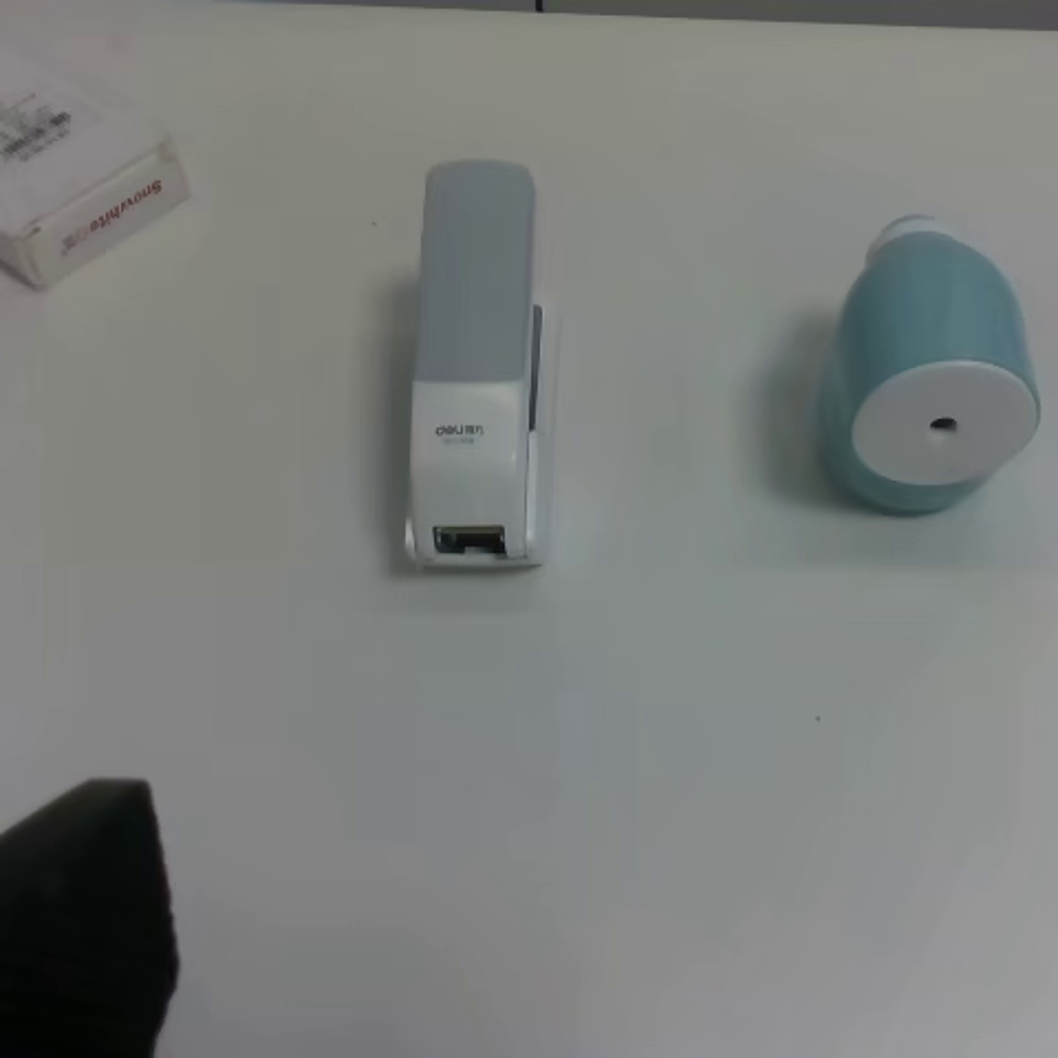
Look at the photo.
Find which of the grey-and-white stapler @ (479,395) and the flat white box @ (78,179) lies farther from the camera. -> The flat white box.
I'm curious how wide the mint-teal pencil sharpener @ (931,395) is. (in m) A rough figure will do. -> Roughly 0.07 m.
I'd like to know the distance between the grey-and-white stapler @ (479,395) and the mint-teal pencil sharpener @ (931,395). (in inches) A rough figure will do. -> Roughly 6 in.
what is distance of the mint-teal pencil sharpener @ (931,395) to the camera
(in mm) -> Roughly 410 mm.
